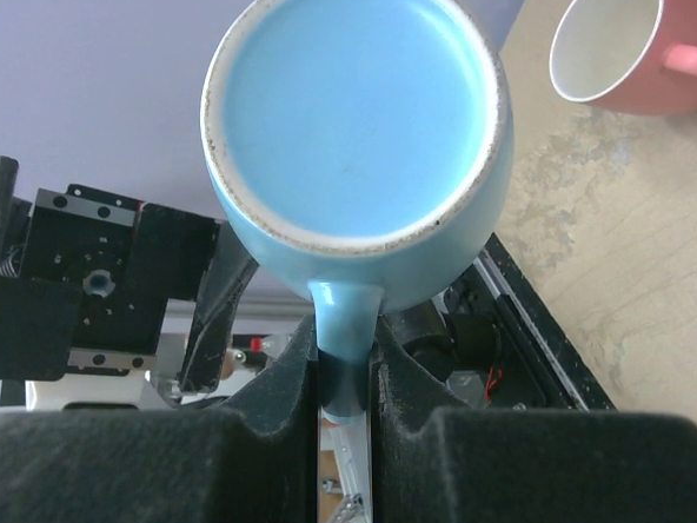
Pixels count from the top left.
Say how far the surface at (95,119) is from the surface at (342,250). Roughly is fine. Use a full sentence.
Taking depth into account, the surface at (95,119) and the surface at (342,250) are 559mm apart.
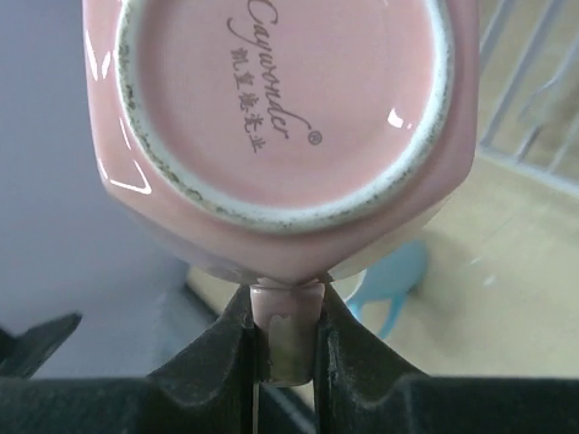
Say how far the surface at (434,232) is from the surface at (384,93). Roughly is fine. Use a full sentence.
Taking depth into account, the surface at (434,232) and the surface at (384,93) are 402mm apart.
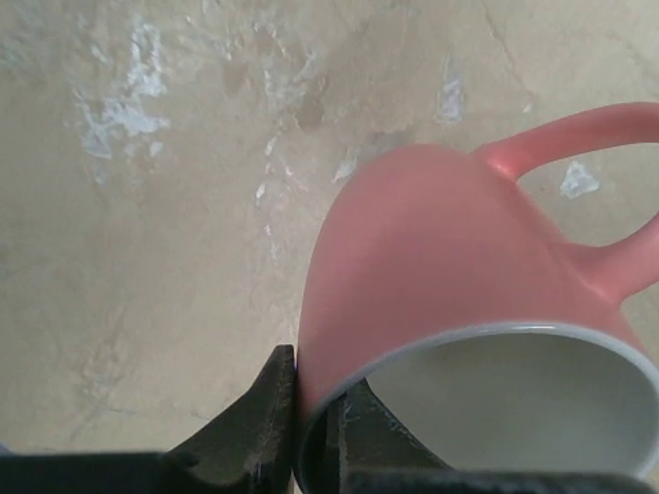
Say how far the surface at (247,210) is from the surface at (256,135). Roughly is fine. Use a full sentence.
Taking depth into account, the surface at (247,210) and the surface at (256,135) are 37mm apart.
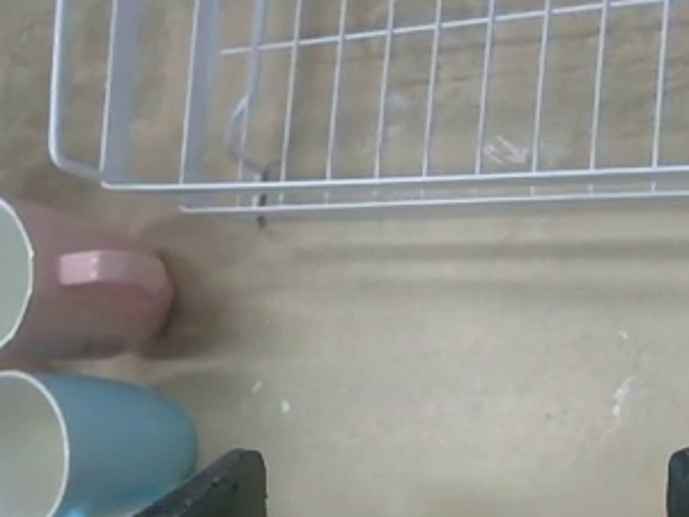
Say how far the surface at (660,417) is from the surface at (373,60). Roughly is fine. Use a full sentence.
Taking depth into account, the surface at (660,417) and the surface at (373,60) are 242mm apart.
